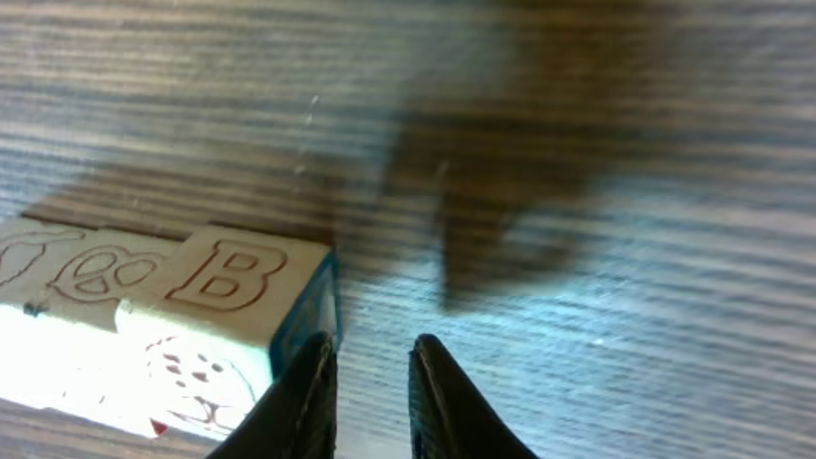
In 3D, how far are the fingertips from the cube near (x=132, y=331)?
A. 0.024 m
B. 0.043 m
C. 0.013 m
B. 0.043 m
